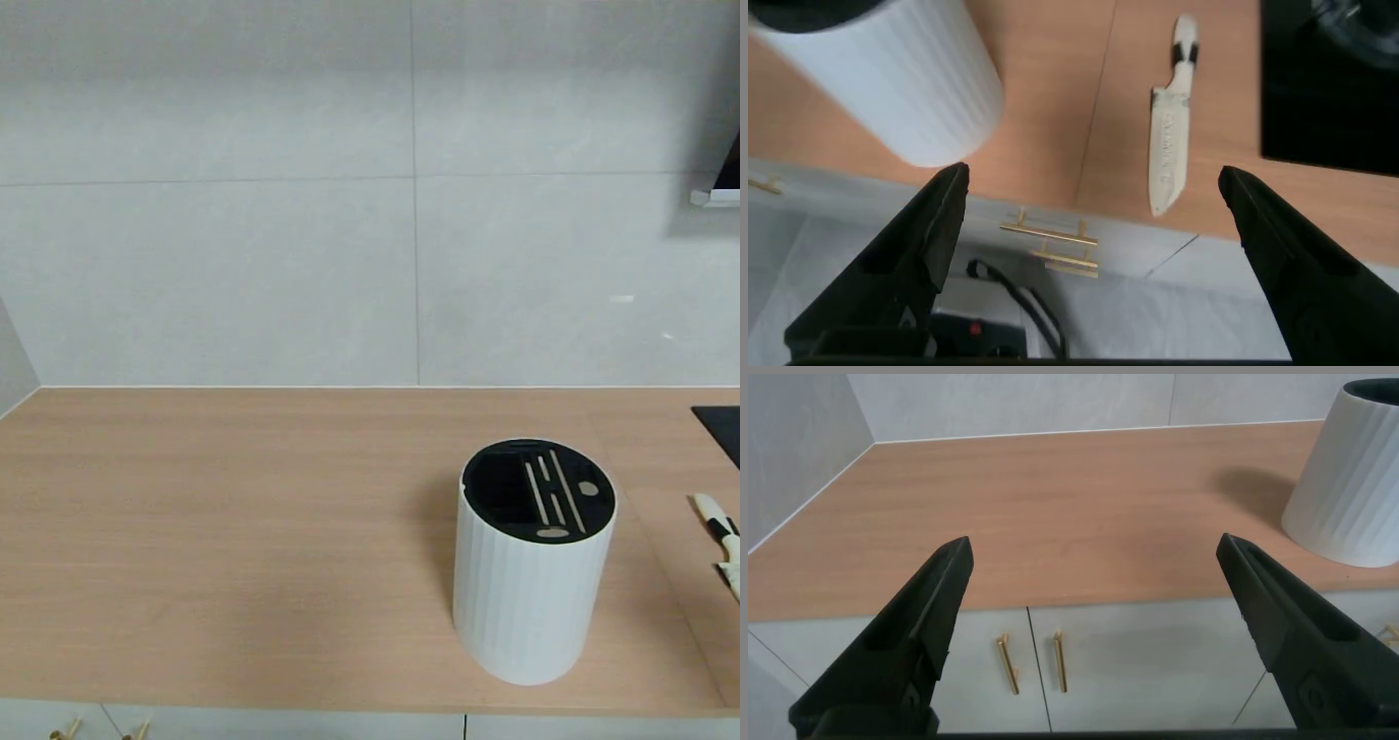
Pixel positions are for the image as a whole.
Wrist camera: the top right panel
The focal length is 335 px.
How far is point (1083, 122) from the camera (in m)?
0.392
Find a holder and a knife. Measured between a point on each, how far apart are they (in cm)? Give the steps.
Holder: at (901, 86), depth ≈ 26.2 cm
Knife: at (1169, 137), depth ≈ 36.2 cm
Difference in the image plane ≈ 24.2 cm
Depth difference = 36.2 − 26.2 = 10.0 cm
Total distance = √(difference in the image plane² + depth difference²) = √(24.2² + 10.0²) = 26.2 cm
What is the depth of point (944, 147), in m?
0.350
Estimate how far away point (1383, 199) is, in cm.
33.6
